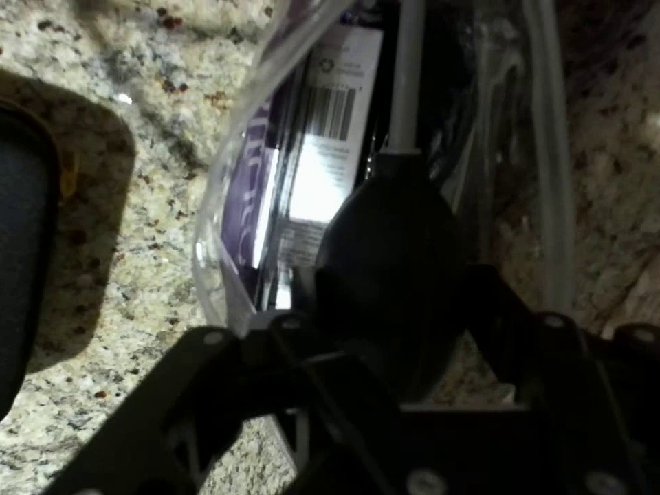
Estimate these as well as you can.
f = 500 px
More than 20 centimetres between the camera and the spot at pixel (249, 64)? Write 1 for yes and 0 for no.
1
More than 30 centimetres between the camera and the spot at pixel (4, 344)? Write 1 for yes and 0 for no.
0
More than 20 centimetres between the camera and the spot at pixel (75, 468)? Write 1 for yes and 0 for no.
0
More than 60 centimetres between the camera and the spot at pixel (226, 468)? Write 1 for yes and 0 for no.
0
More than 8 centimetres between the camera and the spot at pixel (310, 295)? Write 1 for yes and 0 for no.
1
